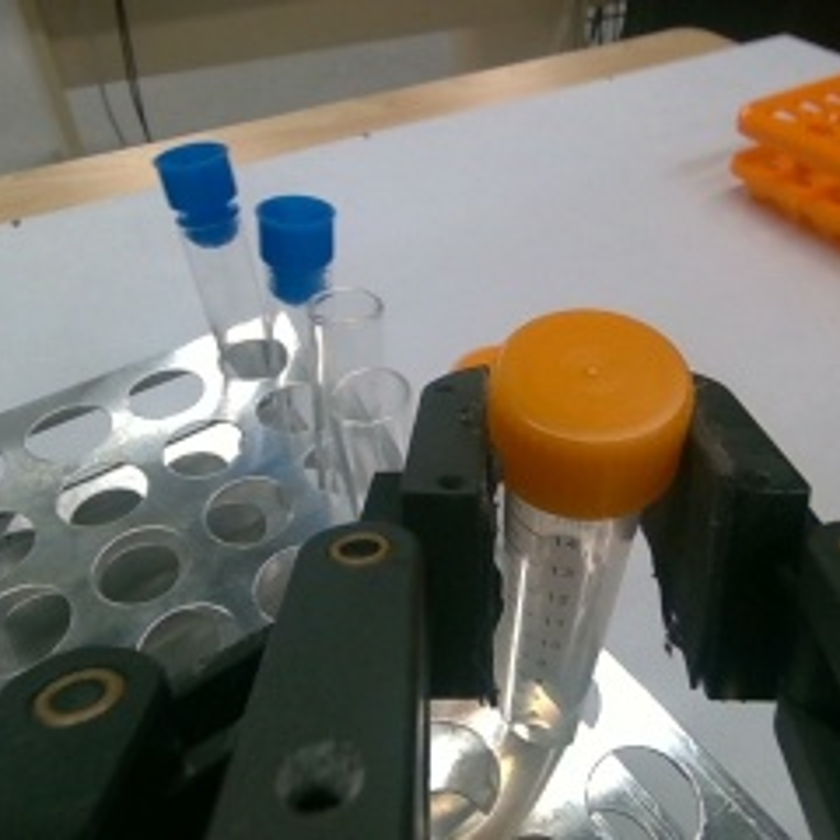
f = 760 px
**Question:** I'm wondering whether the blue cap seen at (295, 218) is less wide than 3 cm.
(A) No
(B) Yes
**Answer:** (B)

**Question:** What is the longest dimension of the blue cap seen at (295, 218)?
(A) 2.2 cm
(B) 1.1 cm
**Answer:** (A)

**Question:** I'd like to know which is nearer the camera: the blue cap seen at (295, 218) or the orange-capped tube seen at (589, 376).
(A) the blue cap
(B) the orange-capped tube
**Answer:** (B)

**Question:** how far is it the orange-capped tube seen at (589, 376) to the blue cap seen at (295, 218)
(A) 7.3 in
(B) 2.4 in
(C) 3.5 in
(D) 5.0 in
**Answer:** (C)

